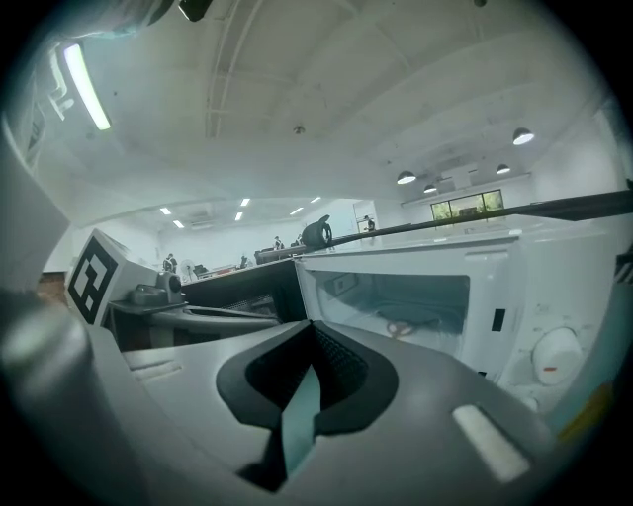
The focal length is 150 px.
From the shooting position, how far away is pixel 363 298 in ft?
1.423

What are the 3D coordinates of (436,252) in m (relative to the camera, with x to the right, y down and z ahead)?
(0.110, 0.004, 0.113)

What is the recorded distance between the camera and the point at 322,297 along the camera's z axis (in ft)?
1.154

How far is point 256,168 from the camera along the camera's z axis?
2553 millimetres

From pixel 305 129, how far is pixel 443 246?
2975 millimetres

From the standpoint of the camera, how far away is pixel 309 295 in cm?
31.9

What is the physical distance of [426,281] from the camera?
1.102ft

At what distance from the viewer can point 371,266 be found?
0.175 meters

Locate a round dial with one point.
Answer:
[554, 357]

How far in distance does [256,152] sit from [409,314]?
2993 mm

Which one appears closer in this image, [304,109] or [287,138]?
[304,109]

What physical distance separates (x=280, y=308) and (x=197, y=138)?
2.868 metres

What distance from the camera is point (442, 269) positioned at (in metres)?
0.111

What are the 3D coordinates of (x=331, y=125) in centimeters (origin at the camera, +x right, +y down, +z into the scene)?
(31.2, -222.8, 224.6)

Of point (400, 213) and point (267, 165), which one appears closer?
point (267, 165)

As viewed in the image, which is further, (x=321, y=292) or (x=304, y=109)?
(x=304, y=109)

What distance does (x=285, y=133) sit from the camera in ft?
7.171

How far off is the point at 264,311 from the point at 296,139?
2941mm
